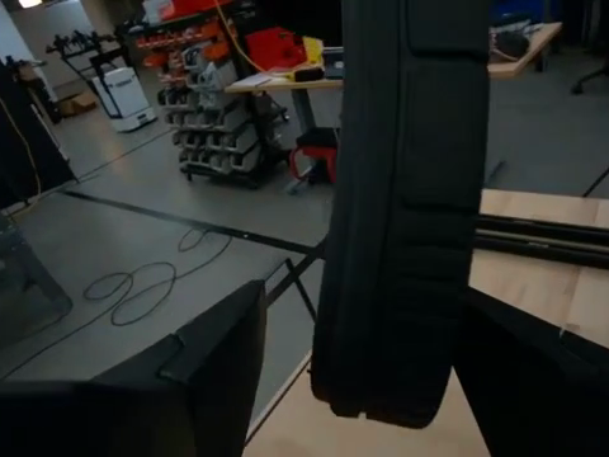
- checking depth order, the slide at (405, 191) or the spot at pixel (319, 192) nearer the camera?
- the slide at (405, 191)
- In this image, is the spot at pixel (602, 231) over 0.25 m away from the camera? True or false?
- true
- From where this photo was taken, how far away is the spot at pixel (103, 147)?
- 5.41 m
